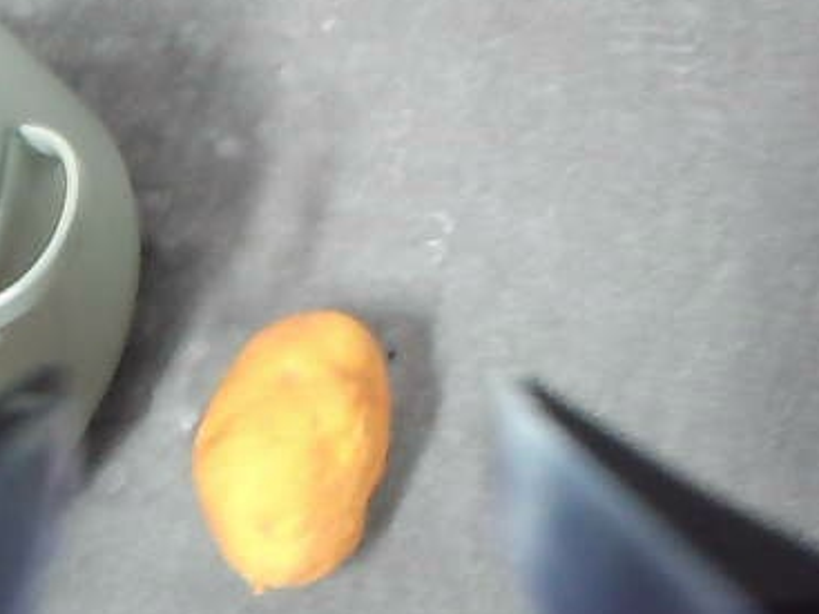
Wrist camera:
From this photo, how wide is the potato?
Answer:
Side to side, the width of the potato is about 6.7 cm.
